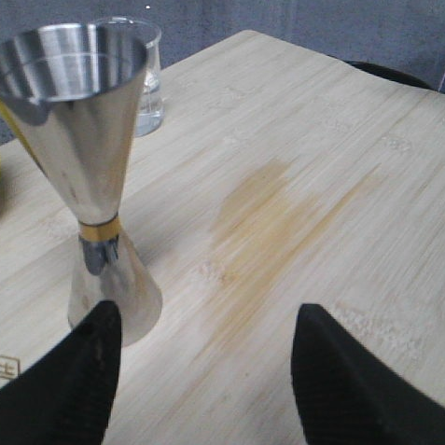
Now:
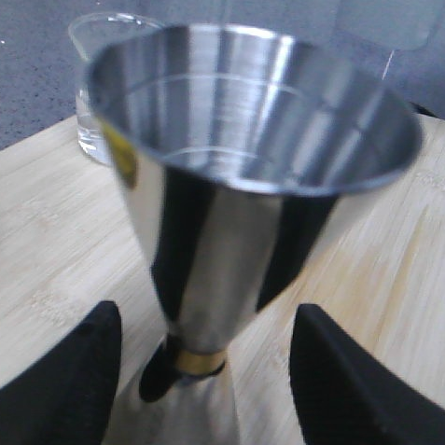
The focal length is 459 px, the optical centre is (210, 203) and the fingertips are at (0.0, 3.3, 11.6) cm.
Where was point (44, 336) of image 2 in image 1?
[46, 244]
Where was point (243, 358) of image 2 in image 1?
[179, 265]
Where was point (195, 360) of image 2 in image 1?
[89, 230]
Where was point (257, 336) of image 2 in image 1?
[193, 252]
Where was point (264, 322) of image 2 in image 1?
[202, 243]
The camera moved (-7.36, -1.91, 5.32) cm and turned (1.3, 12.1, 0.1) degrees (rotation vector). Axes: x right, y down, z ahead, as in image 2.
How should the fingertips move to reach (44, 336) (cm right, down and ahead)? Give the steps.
Same point in image 1: (46, 244)
Lens distortion: small
Without the rotation = (46, 244) rotated by (-1.3, -12.1, -0.1) degrees = (-75, 260)
Disparity in x = -75 − 44 = -119 px
Pixels from centre = -75 − 210 = -285 px
Depth = (focal length × move right − pixels from centre × move ahead) ÷ disparity = (459 × (-7.36) − (-285) × 5.32) ÷ (-119) = (-3378.24 − (-1516.2)) ÷ (-119) = -1862.04 ÷ (-119) = 15.6 cm
Right of the camera = (x − centre x) × depth ÷ focal length = (44 − 210) × 15.6 ÷ 459 = -5.6 cm
Down from the camera = (y − centre y) × depth ÷ focal length = (336 − 203) × 15.6 ÷ 459 = 4.5 cm
Offset = (right, down, depth) − fingertips = (-5.6, 4.5, 15.6) − (0.0, 3.3, 11.6) = (-5.6, 1.2, 4.0) cm
Between the fingers? no
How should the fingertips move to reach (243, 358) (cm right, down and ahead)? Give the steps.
Same point in image 1: (179, 265)
Lens distortion: small
Without the rotation = (179, 265) rotated by (-1.3, -12.1, -0.1) degrees = (79, 278)
Disparity in x = 79 − 243 = -164 px
Pixels from centre = 79 − 210 = -131 px
Depth = (focal length × move right − pixels from centre × move ahead) ÷ disparity = (459 × (-7.36) − (-131) × 5.32) ÷ (-164) = (-3378.24 − (-696.92)) ÷ (-164) = -2681.32 ÷ (-164) = 16.3 cm
Right of the camera = (x − centre x) × depth ÷ focal length = (243 − 210) × 16.3 ÷ 459 = 1.2 cm
Down from the camera = (y − centre y) × depth ÷ focal length = (358 − 203) × 16.3 ÷ 459 = 5.5 cm
Offset = (right, down, depth) − fingertips = (1.2, 5.5, 16.3) − (0.0, 3.3, 11.6) = (1.2, 2.2, 4.7) cm
Between the fingers? no
